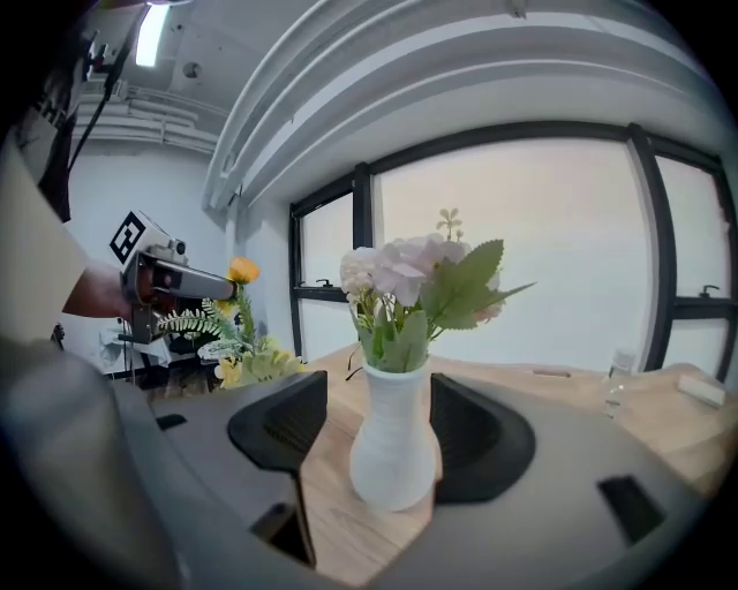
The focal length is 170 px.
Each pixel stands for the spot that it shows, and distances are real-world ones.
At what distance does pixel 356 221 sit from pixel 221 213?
192.4 cm

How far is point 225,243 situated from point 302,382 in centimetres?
247.4

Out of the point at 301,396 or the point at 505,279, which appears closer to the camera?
the point at 301,396

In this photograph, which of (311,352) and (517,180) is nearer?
(517,180)

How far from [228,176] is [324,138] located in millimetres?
1039

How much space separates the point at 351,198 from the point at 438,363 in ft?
3.74

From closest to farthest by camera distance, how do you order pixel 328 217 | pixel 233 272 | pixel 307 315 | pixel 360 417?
pixel 233 272 < pixel 360 417 < pixel 328 217 < pixel 307 315

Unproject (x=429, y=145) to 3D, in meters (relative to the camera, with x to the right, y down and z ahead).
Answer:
(0.315, -0.790, 0.746)

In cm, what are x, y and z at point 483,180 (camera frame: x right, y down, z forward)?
(54.4, -54.3, 66.8)

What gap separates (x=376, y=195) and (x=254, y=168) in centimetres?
126.8

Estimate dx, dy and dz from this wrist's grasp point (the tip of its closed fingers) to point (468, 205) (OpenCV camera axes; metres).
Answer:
(0.483, -0.477, 0.626)

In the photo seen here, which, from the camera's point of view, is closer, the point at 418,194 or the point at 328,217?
the point at 418,194

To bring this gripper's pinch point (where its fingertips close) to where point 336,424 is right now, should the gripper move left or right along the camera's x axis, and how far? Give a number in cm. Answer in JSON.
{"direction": "left", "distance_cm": 5.9}

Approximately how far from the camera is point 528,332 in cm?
61.1

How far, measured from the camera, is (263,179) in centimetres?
128.4

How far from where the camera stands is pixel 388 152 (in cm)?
87.1

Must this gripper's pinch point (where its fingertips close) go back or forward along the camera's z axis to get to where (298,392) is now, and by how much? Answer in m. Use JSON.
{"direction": "back", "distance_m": 0.036}

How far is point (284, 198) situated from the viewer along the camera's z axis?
1.40 metres

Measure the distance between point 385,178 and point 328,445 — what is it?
1.26m

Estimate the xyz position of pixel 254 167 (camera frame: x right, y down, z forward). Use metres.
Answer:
(-1.094, -1.174, 1.243)

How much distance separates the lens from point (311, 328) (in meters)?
1.56

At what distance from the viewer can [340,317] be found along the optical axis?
1303 mm

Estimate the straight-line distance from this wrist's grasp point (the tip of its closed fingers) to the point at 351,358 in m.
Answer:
0.50

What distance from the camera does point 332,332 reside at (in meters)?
1.38

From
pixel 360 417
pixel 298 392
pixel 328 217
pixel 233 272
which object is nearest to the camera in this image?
pixel 298 392

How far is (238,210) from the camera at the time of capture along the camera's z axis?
1.63 metres

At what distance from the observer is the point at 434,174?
813 mm
